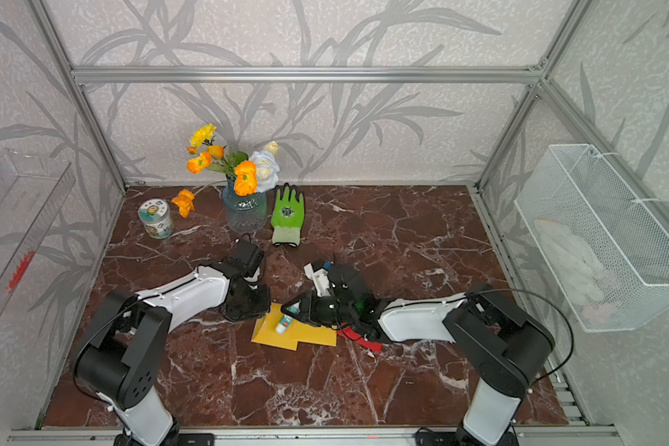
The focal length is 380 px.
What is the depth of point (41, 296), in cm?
87.9
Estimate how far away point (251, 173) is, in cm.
74.1
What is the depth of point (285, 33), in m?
0.907
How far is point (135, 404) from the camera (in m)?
0.483
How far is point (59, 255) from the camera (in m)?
0.950
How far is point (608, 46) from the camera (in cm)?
79.6
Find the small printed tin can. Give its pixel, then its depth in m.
(156, 218), 1.048 m
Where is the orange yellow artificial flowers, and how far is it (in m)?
(257, 172), 0.797 m
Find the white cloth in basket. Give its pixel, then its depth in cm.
(580, 273), 77.0 cm
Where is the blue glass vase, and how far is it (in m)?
(250, 211), 1.034 m
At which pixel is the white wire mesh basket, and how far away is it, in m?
(607, 270), 0.777 m
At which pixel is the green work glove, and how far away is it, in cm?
(287, 218), 113.8 cm
